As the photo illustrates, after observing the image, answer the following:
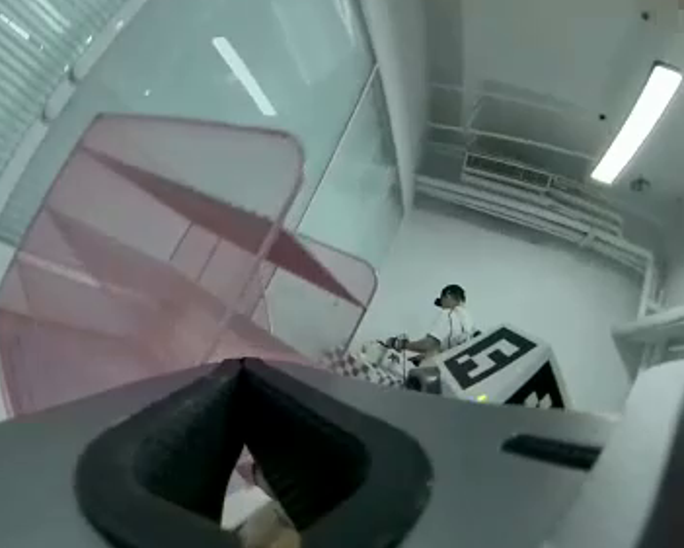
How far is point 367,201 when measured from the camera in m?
2.170

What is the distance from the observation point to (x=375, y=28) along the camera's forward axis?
132.2 centimetres

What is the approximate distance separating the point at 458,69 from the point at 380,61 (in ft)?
4.402

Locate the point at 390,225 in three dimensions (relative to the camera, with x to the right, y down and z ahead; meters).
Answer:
(0.503, -0.483, 3.093)

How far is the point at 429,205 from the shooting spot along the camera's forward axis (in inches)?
142.85

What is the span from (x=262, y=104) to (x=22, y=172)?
762 mm

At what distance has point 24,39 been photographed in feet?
0.670

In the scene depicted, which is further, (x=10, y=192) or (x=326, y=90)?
(x=326, y=90)

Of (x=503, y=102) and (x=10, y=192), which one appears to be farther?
(x=503, y=102)

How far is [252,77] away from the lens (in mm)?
768

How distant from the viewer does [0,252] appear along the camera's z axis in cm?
31.1

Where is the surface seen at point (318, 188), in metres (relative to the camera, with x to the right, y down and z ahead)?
(-0.102, -0.418, 1.425)

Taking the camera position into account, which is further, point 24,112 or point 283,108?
point 283,108

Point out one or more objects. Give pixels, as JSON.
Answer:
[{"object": "organizer", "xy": [133, 274]}]

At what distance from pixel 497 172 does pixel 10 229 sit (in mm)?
3602

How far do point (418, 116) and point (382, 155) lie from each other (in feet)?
2.673

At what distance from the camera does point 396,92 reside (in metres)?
1.899

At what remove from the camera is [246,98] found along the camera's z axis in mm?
787
